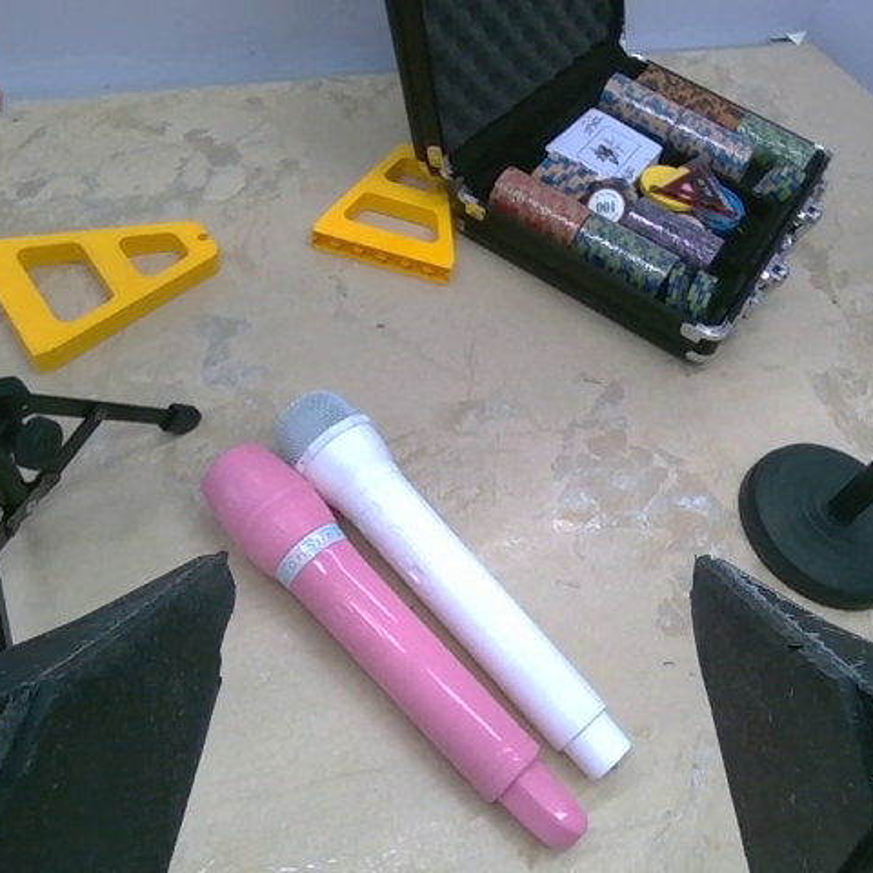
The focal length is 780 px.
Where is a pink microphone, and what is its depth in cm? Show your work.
Pixel: (268, 508)
Endpoints: (219, 461), (584, 831)
Span in pixels = sqrt((584 - 219)^2 + (831 - 461)^2) = 520 px
Real span: about 23.2 cm
Distance = focal length * real span / span in pixels = 780 * 23.2 / 520 = 34.8 cm
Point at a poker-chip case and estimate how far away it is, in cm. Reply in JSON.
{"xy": [510, 62], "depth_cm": 58.3}
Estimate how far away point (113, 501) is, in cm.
38.8
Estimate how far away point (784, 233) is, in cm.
59.3
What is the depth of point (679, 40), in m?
0.83
